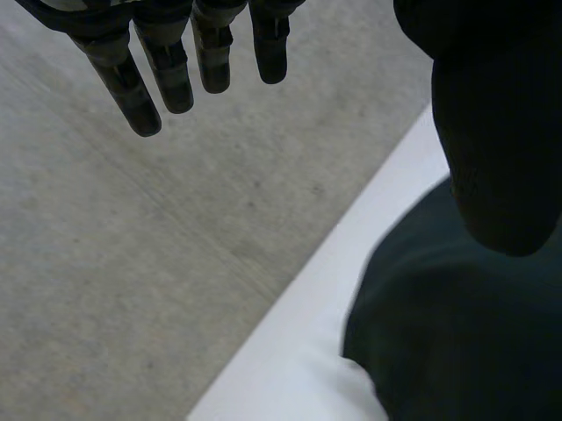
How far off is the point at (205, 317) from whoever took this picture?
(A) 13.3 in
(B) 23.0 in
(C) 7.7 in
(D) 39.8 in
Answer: (B)
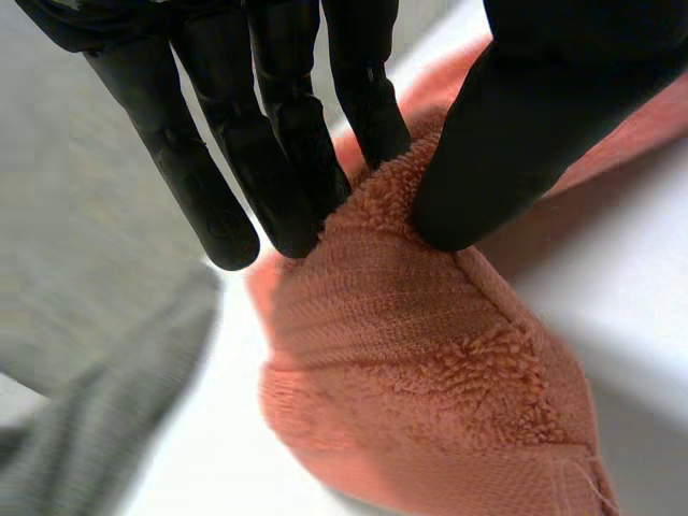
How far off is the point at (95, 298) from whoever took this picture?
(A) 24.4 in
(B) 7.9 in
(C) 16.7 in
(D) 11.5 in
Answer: (A)
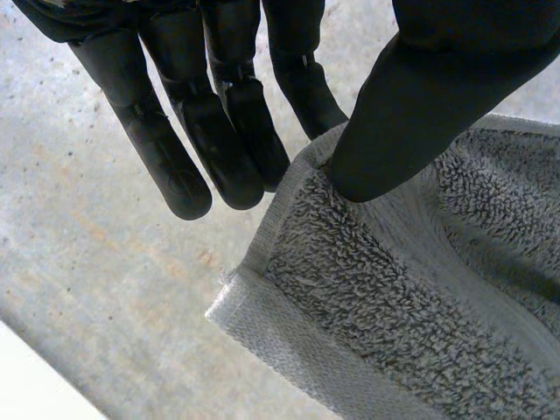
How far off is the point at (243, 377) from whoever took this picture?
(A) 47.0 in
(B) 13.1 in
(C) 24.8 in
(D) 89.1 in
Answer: (C)
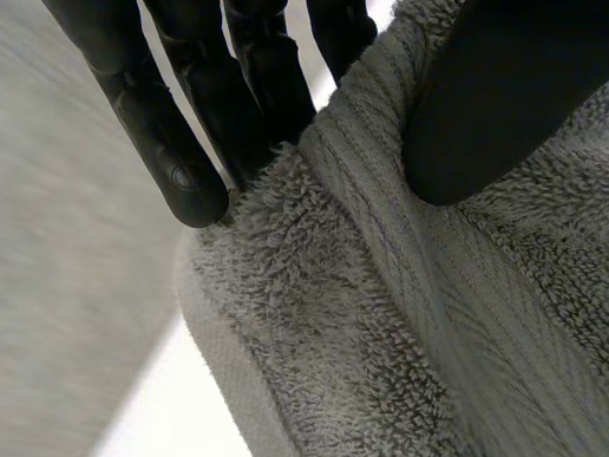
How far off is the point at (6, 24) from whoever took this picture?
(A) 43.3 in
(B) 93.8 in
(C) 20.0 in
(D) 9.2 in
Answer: (C)
